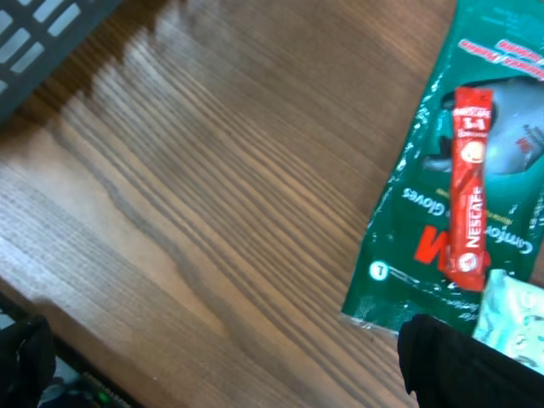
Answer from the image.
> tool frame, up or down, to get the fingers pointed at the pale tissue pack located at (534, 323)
It's down.
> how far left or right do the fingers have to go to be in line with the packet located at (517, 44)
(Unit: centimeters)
Close to 22.4 centimeters to the right.
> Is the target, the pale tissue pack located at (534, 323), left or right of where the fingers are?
Hmm, right.
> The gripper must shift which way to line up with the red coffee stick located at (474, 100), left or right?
From what I can see, right.
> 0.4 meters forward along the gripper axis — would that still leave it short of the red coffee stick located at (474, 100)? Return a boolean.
False
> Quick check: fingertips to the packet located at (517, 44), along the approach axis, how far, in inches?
Something like 9.6 inches.
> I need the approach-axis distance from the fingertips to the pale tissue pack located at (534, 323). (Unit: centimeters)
Still 13.0 centimeters.
